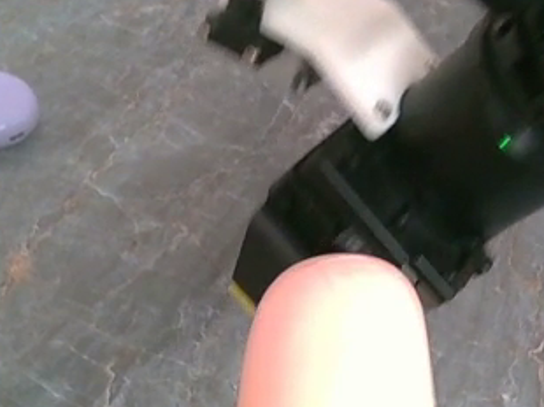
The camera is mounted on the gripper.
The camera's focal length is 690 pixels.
Input: In this photo, does the spot at pixel (x=432, y=171) lie less than 4 inches from the point the shot was taken from?
Output: no
Input: The spot at pixel (x=132, y=402) is how far from the camera? No need to be exact.
Output: approx. 13 inches
Input: How far is the spot at pixel (x=302, y=85) from the spot at pixel (x=132, y=402)? No need to be exact.
Output: approx. 7 inches
Input: the spot at pixel (x=299, y=213) further than 6 inches from cam
Output: yes
Input: I need the actual distance from the spot at pixel (x=128, y=290) to the spot at pixel (x=155, y=155), not the on-screen one. No need to be exact.
Output: approx. 4 inches
Input: Is the spot at pixel (x=302, y=85) set back farther from the camera than the spot at pixel (x=128, y=290)?
Output: no
Input: the camera and the spot at pixel (x=155, y=155) less than 9.3 inches apart?
Output: no
